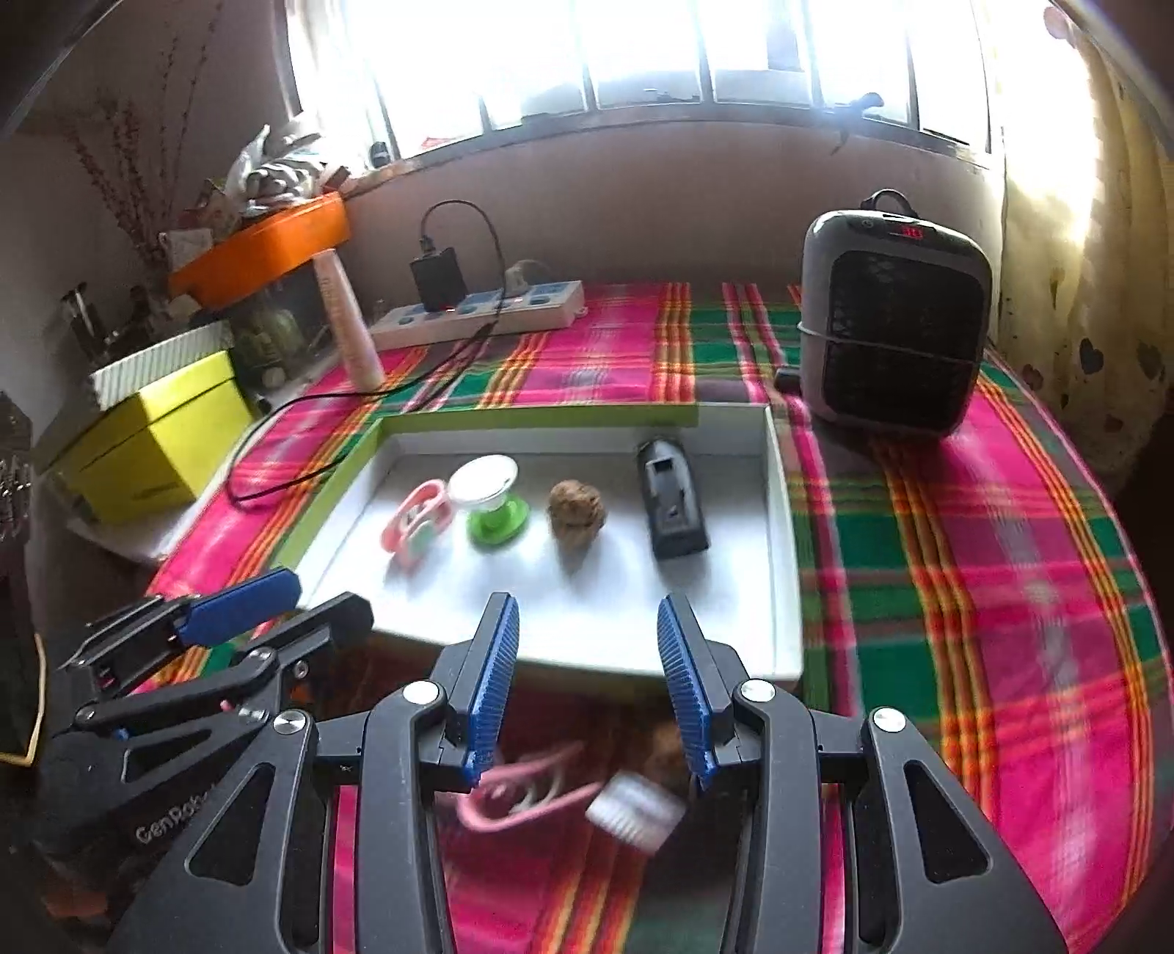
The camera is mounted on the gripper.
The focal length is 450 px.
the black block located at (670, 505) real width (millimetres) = 25
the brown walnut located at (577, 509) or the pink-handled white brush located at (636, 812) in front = pink-handled white brush
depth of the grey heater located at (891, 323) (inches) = 7
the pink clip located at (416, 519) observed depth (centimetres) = 23
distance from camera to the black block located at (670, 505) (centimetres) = 20
